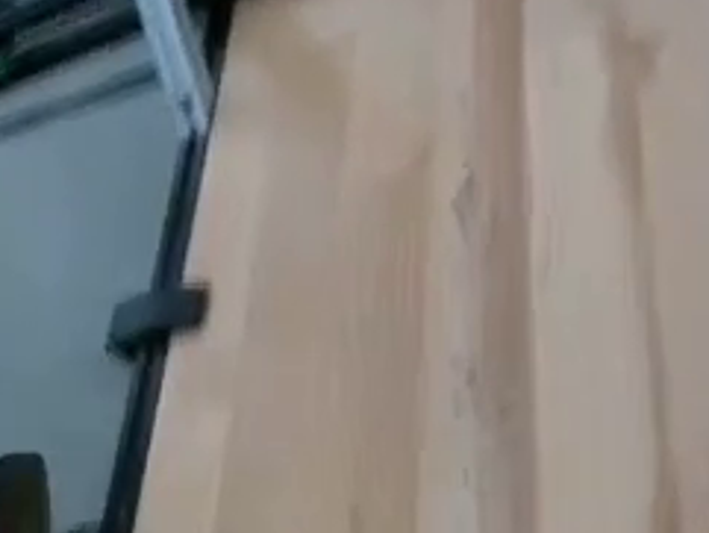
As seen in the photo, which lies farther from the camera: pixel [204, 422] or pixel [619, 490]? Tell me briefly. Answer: It would be pixel [204, 422].
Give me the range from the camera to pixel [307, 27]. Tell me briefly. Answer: Pixel [307, 27] sits about 54.7 cm away.
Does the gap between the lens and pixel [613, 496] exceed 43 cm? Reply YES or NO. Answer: NO.
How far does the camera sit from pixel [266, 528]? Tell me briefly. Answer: Pixel [266, 528] sits about 37.8 cm away.
